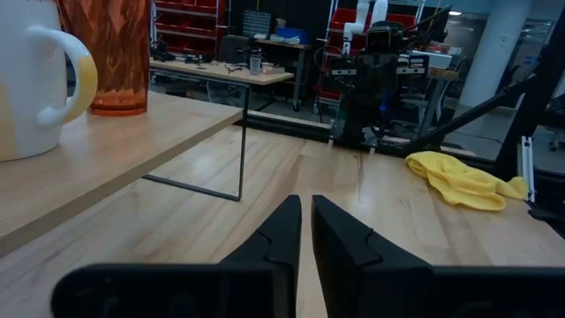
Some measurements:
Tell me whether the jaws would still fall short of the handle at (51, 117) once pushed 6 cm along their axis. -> yep
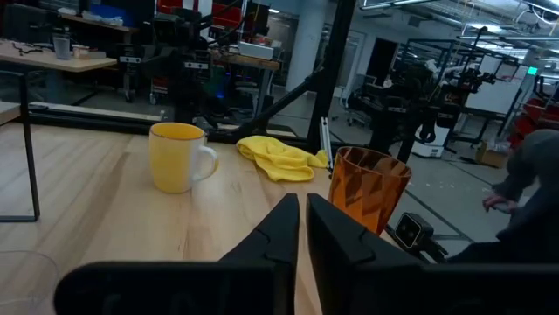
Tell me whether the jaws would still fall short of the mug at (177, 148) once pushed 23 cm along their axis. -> yep
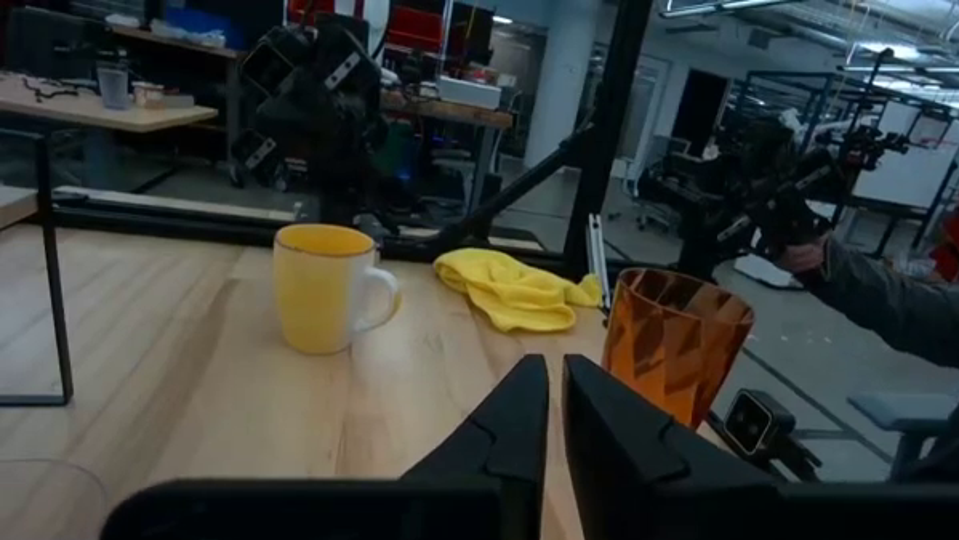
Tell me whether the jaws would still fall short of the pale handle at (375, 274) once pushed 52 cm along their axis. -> nope
